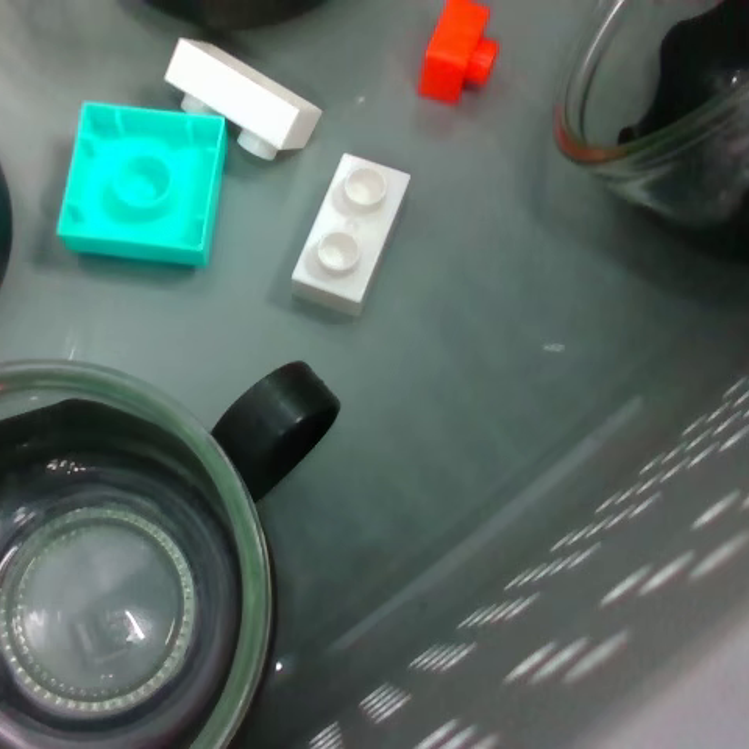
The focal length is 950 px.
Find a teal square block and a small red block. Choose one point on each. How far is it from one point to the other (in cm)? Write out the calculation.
Teal square block: at (141, 183), depth: about 20.7 cm
Small red block: at (457, 44), depth: about 20.5 cm
Offset across the image: about 7.4 cm
Depth offset = 20.7 - 20.5 = 0.2 cm
Distance = sqrt(offset across the image^2 + depth offset^2) = sqrt(7.4^2 + 0.2^2) = 7.4 cm
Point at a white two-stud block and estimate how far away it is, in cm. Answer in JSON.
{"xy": [351, 233], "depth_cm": 19.9}
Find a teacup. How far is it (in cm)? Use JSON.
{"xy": [36, 585], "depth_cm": 18.8}
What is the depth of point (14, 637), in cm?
18.4
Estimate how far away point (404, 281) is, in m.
0.207
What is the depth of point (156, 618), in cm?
18.6
